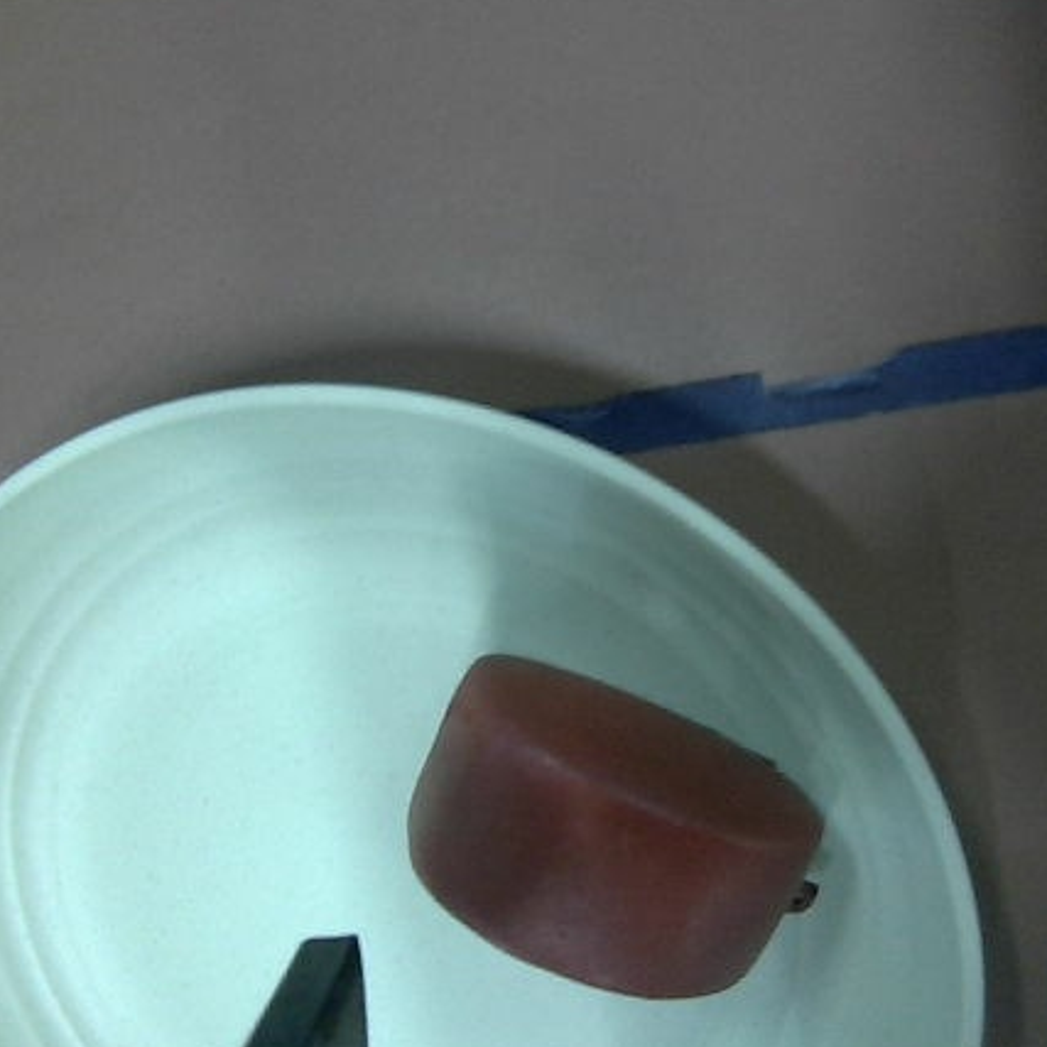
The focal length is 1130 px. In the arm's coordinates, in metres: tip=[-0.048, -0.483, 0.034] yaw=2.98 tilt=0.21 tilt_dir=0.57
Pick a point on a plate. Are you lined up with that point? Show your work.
Plate: at (153, 692)
Going straight down, the gripper lands at: (708, 924)
Gap right in the picture ≈ -0.107 m
Gap up in the picture ≈ 0.019 m
Picture right, in the arm's axes = (cos(yaw), sin(yaw)) = (cos(2.98), sin(2.98)) = (-0.987, 0.161)
Picture up, in the arm's axes = (-sin(yaw), cos(yaw)) = (-0.161, -0.987)
Move = gap right × picture right + gap up × picture up = -0.107 × (-0.987, 0.161) + 0.019 × (-0.161, -0.987) = (0.103, -0.036) m
Goal = tip + move = (-0.048, -0.483) + (0.103, -0.036) = (0.055, -0.519) m
Distance to move = √(0.103² + (-0.036)²) = 0.109 m
Lined up (within 0.02 m)? 0.109 ≥ 0.02, so no
